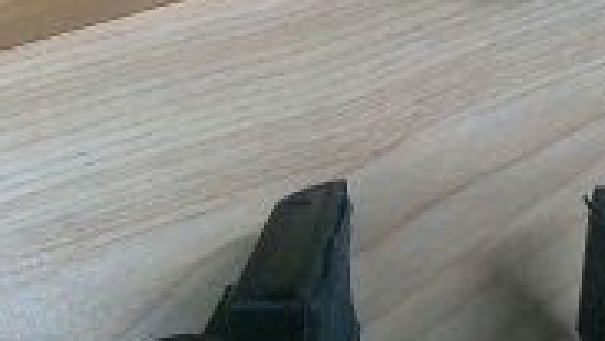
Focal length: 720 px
**Question:** Is the surface at (385, 230) in excess of 8 cm from the lens? Answer yes or no.
**Answer:** yes

**Question:** In the actual world, the surface at (180, 263) is how far from the surface at (385, 230) in cm?
**Answer:** About 3 cm.

**Question:** Check which of the surface at (500, 91) and the surface at (190, 299) is farther from the camera.
**Answer:** The surface at (500, 91) is the more distant one.

**Question:** Are the camera and the surface at (553, 283) separated by more than 8 cm? Answer yes or no.
**Answer:** yes

**Question:** Depth of the surface at (180, 263) from the viewer in cm?
**Answer:** Roughly 12 cm from the viewpoint.

